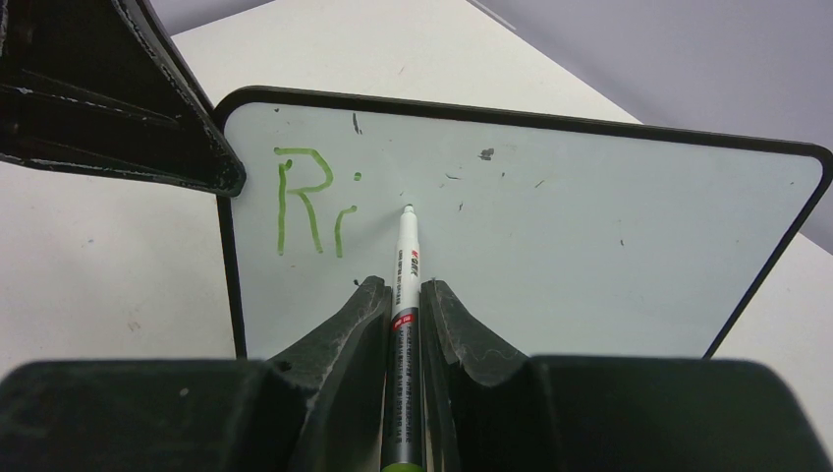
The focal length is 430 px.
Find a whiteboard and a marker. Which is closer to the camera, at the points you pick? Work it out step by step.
Whiteboard: pixel (599, 236), depth ≈ 21.3 cm
Marker: pixel (406, 403), depth ≈ 10.3 cm
Comparison: 10.3 < 21.3
Answer: marker
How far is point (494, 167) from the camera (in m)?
0.189
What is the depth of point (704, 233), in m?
0.218
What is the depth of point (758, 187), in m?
0.206
